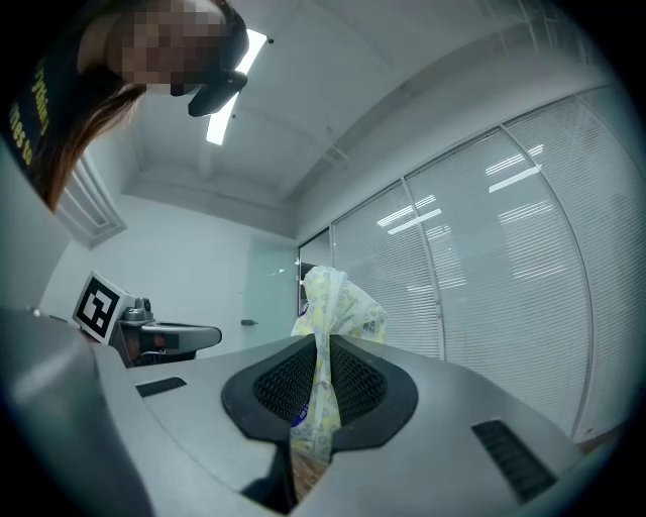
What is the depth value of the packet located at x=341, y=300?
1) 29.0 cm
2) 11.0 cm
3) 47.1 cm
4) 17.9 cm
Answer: 2
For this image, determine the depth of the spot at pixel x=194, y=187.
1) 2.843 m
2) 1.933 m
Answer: 2
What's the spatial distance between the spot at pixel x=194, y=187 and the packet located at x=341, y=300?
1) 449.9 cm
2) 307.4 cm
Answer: 2
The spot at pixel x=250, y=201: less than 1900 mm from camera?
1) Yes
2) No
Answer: 2
